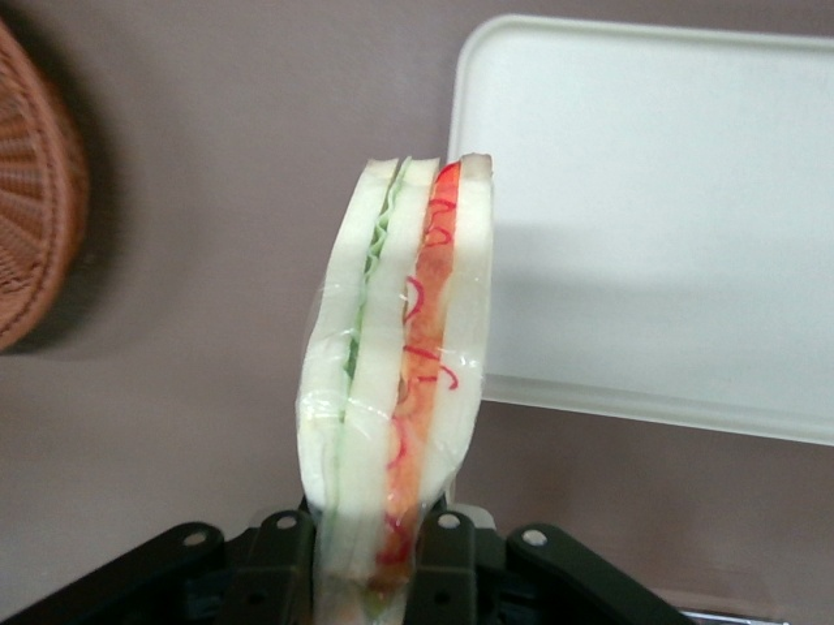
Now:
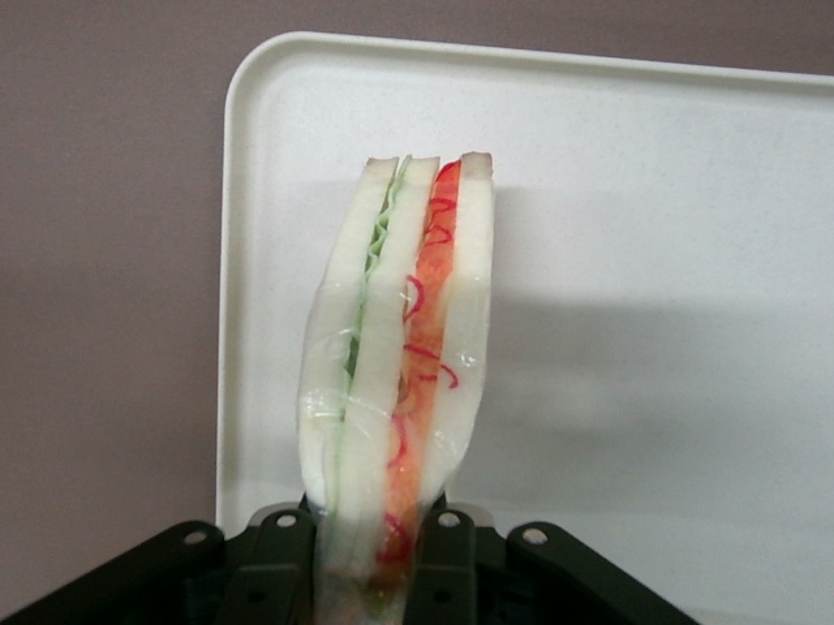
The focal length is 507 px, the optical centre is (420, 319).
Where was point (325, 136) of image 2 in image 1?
[517, 83]
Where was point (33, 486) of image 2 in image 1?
[292, 329]
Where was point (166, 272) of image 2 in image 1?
hidden
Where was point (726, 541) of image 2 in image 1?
[768, 360]
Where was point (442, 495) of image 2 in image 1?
on the gripper
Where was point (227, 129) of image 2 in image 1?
[456, 78]
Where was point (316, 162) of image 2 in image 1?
[509, 101]
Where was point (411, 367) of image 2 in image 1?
moved
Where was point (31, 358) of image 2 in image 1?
[298, 240]
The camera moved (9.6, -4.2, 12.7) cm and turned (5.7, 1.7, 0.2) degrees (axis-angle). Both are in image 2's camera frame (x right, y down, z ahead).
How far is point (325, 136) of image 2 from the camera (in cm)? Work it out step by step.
Same point in image 1: (517, 83)
Lens distortion: small
With the camera's turn undone = (517, 83) rotated by (-5.7, -1.7, -0.2) degrees = (497, 143)
Disparity in x = 497 - 325 = 172 px
Pixels from centre = 497 - 420 = 77 px
Depth = (focal length × move right - pixels from centre × move ahead) / disparity = (507 × 9.6 - 77 × 12.7) / 172 = (4867.2 - 977.9) / 172 = 3889.3 / 172 = 22.6 cm
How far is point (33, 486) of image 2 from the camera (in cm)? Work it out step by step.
Same point in image 1: (292, 329)
Lens distortion: small
With the camera's turn undone = (292, 329) rotated by (-5.7, -1.7, -0.2) degrees = (275, 380)
Disparity in x = 275 - 33 = 242 px
Pixels from centre = 275 - 420 = -145 px
Depth = (focal length × move right - pixels from centre × move ahead) / disparity = (507 × 9.6 - (-145) × 12.7) / 242 = (4867.2 - (-1841.5)) / 242 = 6708.7 / 242 = 27.7 cm
